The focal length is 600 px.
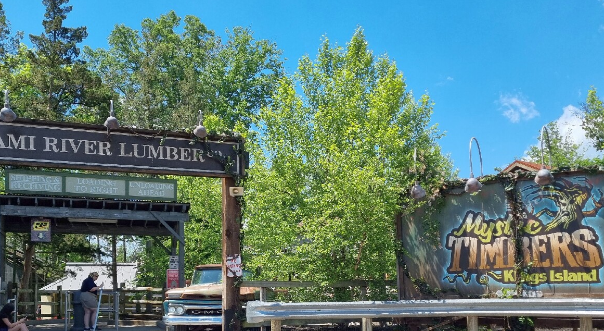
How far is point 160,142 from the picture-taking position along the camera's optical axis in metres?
12.3

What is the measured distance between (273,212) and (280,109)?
804 cm

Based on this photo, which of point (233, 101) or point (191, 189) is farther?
point (233, 101)

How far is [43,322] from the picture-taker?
2166cm

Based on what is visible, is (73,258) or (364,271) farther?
(73,258)

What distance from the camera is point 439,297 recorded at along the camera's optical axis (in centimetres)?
1224

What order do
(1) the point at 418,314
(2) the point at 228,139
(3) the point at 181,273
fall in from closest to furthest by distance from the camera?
(1) the point at 418,314 < (2) the point at 228,139 < (3) the point at 181,273

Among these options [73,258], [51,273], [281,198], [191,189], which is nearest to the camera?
[281,198]

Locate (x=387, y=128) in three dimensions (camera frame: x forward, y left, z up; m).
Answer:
(19.21, -2.76, 1.18)

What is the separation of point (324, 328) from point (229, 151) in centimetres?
504

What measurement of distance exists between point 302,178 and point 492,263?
21.1 feet

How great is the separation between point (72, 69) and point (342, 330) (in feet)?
71.1

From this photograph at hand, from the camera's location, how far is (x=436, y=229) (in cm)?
1264

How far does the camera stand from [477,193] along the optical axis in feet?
39.8

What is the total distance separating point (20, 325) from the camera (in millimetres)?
13263

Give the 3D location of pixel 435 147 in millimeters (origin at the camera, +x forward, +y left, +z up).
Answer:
(32452, -7236, 986)

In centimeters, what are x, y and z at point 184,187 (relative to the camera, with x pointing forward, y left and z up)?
(2574, 504, -96)

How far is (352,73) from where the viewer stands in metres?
31.3

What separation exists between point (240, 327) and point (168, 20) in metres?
39.6

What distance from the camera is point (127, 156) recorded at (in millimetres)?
11998

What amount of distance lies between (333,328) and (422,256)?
3072 millimetres

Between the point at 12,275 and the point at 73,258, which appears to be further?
the point at 73,258

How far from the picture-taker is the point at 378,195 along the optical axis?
13.4 meters
